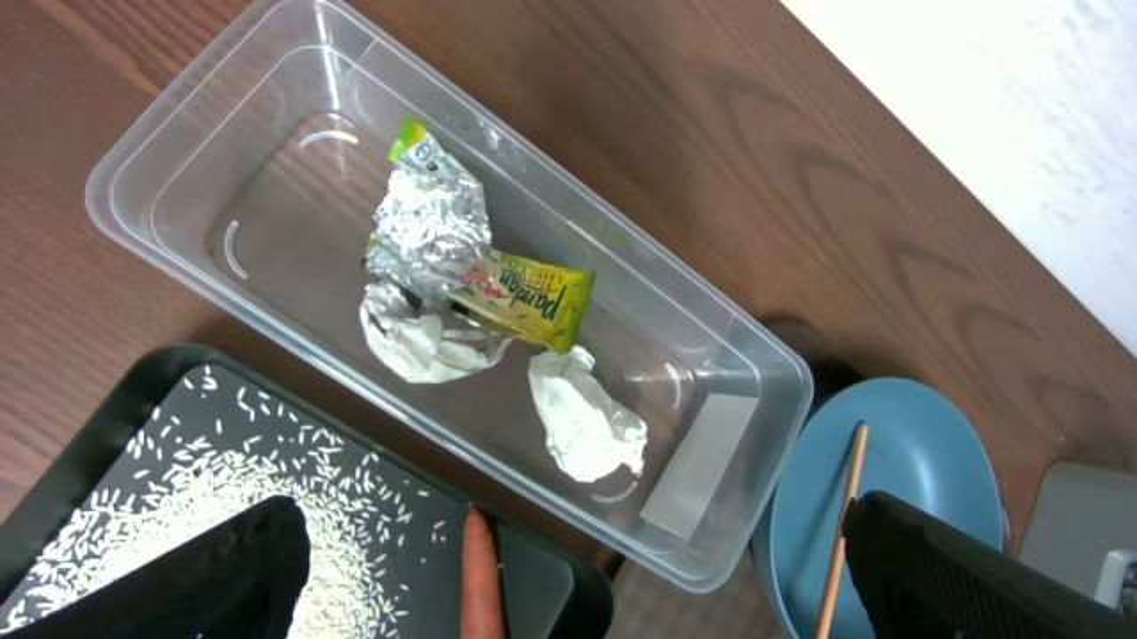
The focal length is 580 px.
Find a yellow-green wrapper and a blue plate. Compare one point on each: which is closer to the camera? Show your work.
Yellow-green wrapper: at (530, 295), depth ~ 32.2 cm
Blue plate: at (926, 458), depth ~ 43.2 cm
Depths: 32.2 < 43.2
Answer: yellow-green wrapper
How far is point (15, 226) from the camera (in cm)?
27.9
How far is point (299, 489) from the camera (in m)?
0.31
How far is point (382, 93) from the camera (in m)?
0.29
